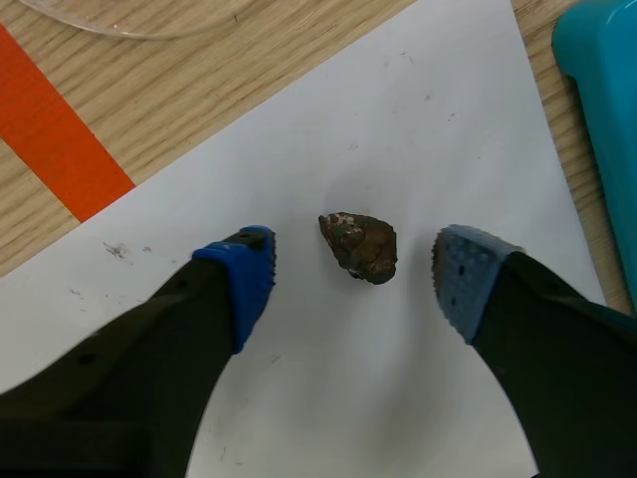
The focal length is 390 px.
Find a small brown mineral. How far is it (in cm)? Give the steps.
Pixel: (360, 246)
Opposite edges: (330, 248), (396, 248)
Span in the image = 396 - 330 = 66 px
Actual span ≈ 1.9 cm
Distance = focal length × actual span / span in the image = 390 × 1.9 / 66 = 11.2 cm
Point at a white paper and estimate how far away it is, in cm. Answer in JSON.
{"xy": [418, 129], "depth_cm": 11.9}
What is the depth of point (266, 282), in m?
0.12
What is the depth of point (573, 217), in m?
0.14
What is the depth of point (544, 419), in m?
0.09
